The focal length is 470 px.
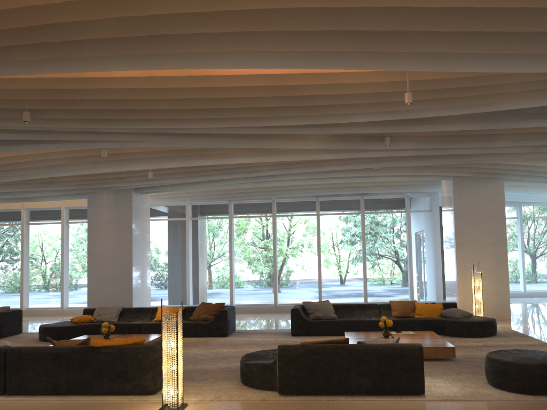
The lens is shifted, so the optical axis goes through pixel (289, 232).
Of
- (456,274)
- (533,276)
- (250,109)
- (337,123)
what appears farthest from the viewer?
(533,276)

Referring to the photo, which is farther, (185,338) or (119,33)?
(185,338)

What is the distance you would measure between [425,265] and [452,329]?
544 cm

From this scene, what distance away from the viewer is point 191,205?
1522cm

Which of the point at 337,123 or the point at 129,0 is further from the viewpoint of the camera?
the point at 337,123

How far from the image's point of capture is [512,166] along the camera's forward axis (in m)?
11.5

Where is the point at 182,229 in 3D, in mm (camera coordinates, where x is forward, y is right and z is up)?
(15203, -3432, 81)

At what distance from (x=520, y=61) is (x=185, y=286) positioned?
39.8 ft

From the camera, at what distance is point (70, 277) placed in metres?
15.4

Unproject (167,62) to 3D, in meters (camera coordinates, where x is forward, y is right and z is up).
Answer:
(4.72, -1.22, 1.70)

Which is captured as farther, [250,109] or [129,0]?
[250,109]

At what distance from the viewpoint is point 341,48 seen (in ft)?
15.0

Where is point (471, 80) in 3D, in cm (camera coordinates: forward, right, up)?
(607, 233, 195)

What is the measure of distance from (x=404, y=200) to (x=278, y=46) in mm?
10779

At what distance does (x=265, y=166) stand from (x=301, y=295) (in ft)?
18.4

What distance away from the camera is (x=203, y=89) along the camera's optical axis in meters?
6.27

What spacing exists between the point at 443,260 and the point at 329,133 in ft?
38.1

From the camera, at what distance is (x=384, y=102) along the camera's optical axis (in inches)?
255

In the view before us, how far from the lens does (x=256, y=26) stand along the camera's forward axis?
4.31 m

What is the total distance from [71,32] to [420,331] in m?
7.14

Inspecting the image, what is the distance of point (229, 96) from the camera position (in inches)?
247

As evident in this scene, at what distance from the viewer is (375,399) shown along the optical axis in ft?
17.2

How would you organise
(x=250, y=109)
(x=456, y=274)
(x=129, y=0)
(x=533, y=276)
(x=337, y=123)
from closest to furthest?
(x=129, y=0), (x=250, y=109), (x=337, y=123), (x=456, y=274), (x=533, y=276)
